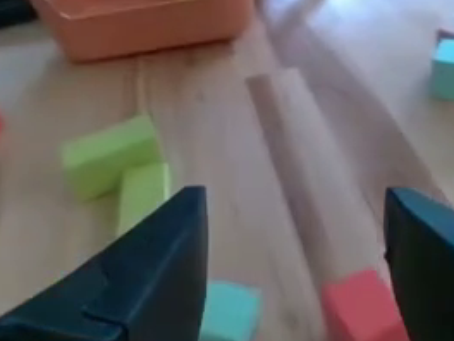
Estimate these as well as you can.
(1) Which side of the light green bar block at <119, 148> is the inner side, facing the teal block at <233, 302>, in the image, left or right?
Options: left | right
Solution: right
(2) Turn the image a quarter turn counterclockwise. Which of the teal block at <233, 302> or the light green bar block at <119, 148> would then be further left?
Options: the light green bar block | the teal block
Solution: the light green bar block
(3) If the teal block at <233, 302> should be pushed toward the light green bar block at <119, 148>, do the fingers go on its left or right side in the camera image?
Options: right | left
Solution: right
